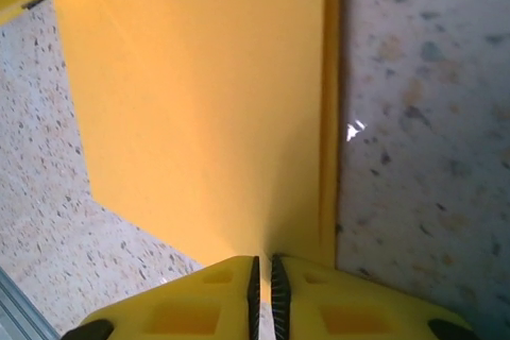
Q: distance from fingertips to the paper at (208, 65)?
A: 4.9 cm.
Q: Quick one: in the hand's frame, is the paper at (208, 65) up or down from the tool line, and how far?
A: Up 4.5 cm.
